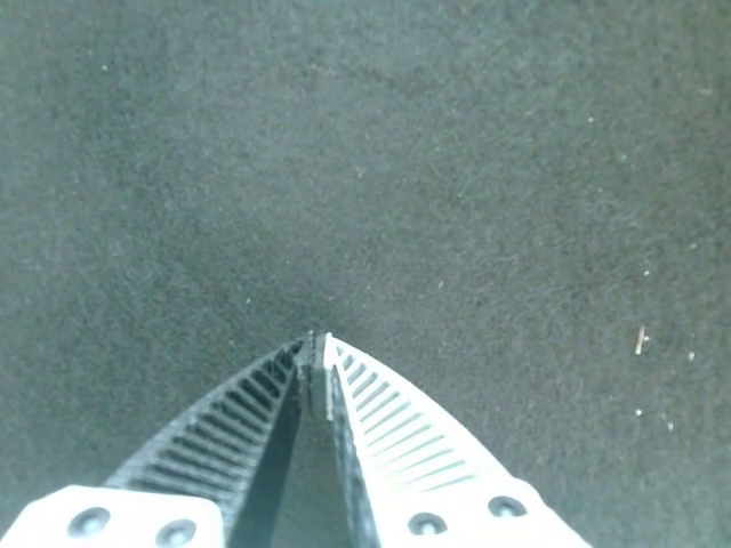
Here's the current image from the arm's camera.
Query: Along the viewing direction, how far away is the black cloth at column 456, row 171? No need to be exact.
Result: approx. 17 centimeters
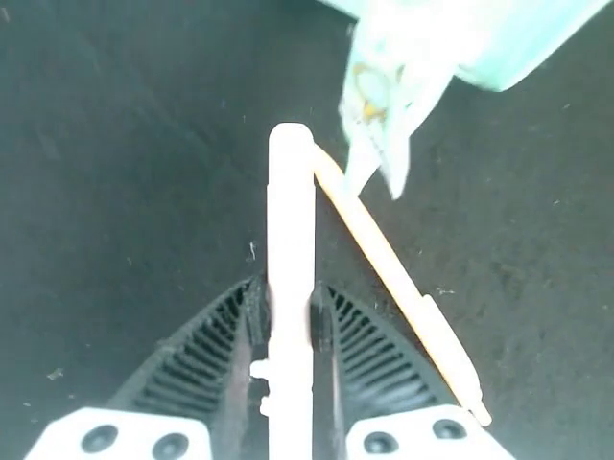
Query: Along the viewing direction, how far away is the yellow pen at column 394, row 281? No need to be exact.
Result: approx. 21 centimeters
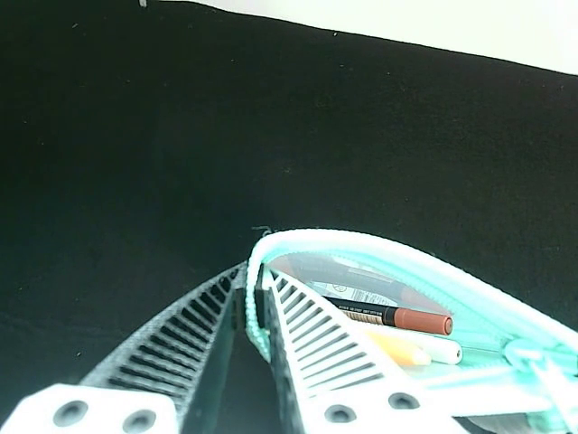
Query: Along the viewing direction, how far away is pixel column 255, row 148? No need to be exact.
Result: approx. 31 centimeters
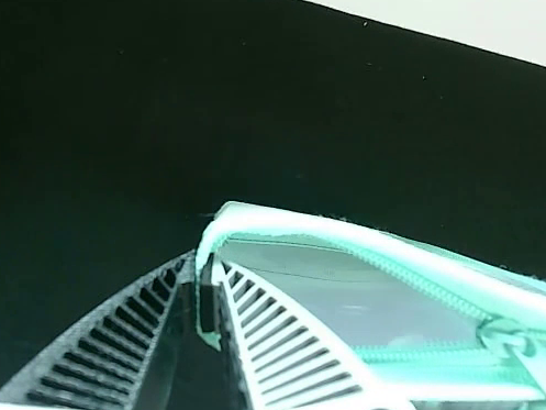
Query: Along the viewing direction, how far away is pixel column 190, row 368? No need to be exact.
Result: approx. 27 centimeters
